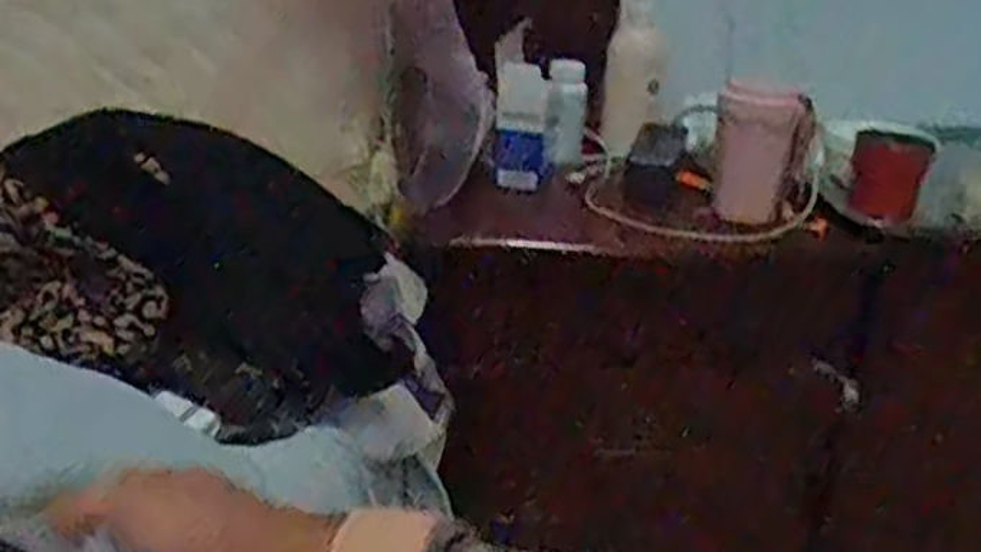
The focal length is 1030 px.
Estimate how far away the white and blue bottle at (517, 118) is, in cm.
110.1
